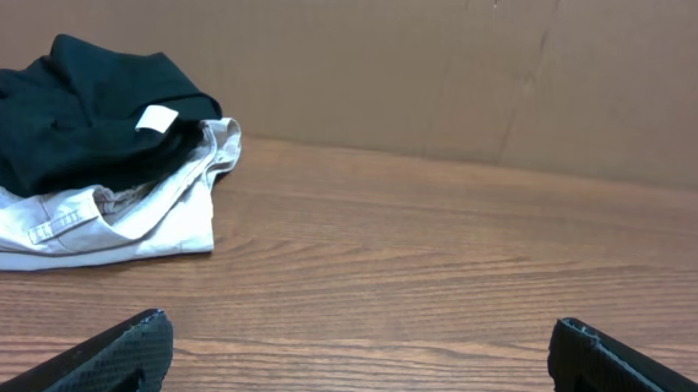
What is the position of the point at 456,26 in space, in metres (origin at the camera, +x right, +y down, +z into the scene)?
(0.156, -0.245, 0.564)

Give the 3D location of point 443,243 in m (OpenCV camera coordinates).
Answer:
(0.107, 0.053, 0.448)

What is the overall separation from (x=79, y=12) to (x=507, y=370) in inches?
24.45

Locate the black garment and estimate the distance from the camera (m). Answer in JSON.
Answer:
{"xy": [75, 110], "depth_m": 0.350}

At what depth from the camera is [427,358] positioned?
12.04 inches

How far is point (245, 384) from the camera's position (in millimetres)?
264

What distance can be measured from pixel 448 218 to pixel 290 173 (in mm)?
212

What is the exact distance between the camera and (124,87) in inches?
15.97

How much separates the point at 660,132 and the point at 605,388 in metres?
0.831

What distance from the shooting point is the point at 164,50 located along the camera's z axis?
53.7cm

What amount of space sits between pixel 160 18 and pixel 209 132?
0.583 feet

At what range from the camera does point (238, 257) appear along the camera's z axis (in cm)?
36.9

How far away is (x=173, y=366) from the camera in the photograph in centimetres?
26.6

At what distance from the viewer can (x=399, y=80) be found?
0.595 meters

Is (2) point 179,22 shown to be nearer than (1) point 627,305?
No

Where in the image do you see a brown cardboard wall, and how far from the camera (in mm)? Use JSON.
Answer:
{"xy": [461, 55], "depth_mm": 587}

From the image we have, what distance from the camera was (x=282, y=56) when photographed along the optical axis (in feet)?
1.832

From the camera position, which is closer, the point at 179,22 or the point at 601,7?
the point at 179,22

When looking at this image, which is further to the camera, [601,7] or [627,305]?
[601,7]
